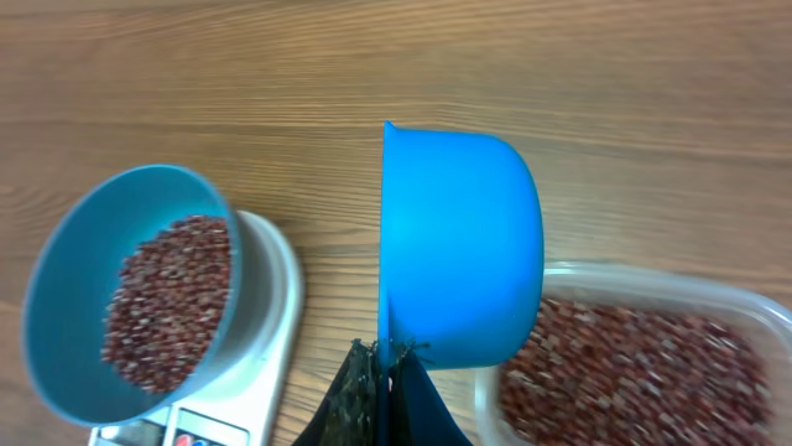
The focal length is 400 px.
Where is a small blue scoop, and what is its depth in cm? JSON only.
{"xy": [460, 229], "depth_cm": 10.6}
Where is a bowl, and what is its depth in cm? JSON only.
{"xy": [155, 193], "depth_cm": 30.4}
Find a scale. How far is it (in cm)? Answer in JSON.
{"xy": [224, 416], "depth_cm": 29.8}
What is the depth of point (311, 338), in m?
0.32
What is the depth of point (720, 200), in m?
0.28
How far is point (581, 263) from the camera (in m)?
0.29
